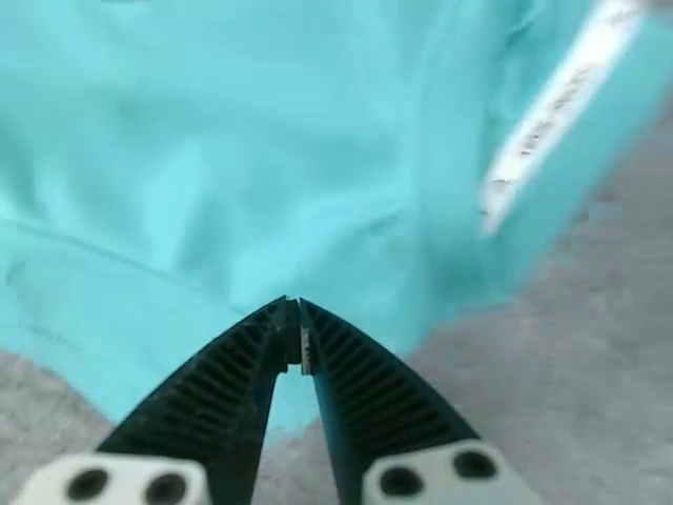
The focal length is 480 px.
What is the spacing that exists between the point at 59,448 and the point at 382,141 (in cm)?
19.3

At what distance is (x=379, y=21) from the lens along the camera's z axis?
0.137 metres

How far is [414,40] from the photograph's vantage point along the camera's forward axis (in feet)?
0.458

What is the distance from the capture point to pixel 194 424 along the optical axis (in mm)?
87

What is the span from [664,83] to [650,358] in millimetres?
104

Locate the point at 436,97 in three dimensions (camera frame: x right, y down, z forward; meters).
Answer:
(0.033, -0.045, 0.146)

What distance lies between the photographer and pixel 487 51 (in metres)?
0.140

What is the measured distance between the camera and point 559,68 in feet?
0.468

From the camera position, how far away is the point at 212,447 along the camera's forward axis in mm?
82

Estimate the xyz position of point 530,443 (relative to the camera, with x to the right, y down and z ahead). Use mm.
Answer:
(86, 86, 207)

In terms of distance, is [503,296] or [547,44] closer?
[547,44]

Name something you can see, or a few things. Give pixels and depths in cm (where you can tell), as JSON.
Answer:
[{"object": "teal shirt", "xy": [211, 158]}, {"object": "white label", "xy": [557, 99], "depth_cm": 14.6}]

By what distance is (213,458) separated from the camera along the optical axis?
8.0cm

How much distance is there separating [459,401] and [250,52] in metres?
0.155

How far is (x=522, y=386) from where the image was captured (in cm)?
19.4

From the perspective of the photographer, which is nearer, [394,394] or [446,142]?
[394,394]

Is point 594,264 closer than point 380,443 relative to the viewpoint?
No

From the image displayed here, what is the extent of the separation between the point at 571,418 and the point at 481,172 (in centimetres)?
11.7
